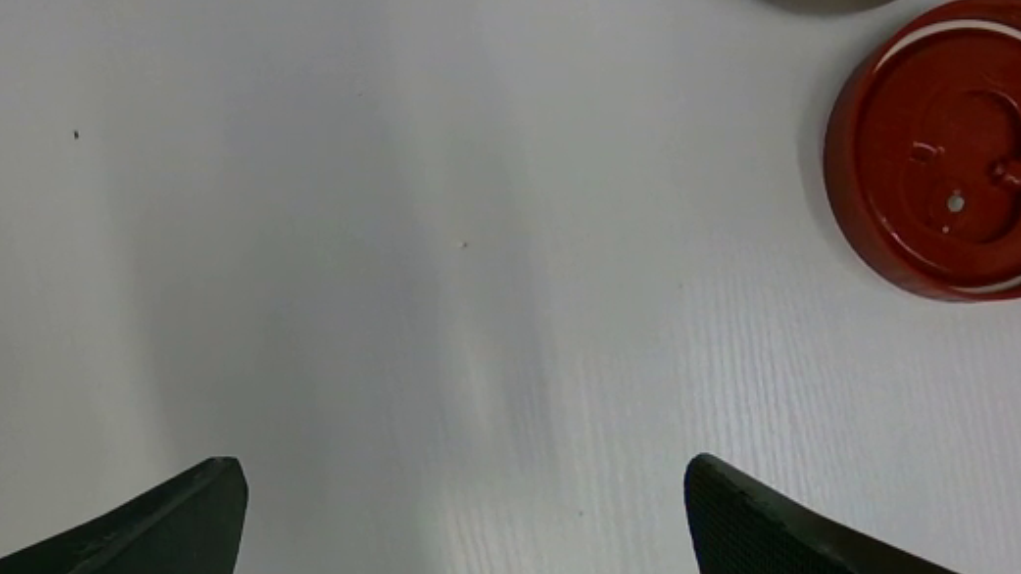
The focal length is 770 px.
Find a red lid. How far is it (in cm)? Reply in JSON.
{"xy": [949, 122], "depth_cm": 30.0}
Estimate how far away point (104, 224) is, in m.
0.289
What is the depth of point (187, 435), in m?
0.292
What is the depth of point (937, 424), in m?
0.308
